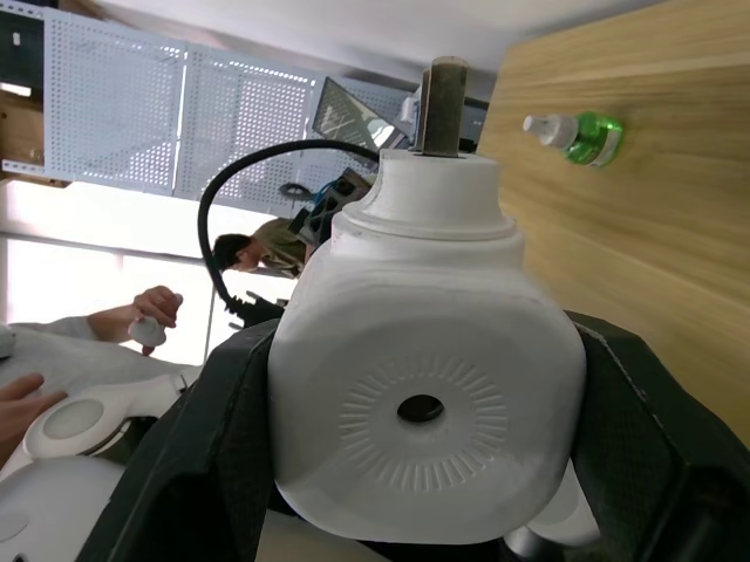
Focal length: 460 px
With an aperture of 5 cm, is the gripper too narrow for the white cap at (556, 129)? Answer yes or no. no
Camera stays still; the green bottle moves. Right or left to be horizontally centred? left
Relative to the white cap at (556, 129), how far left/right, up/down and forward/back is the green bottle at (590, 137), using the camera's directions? right 2.6 cm, down 0.8 cm and back 0.4 cm
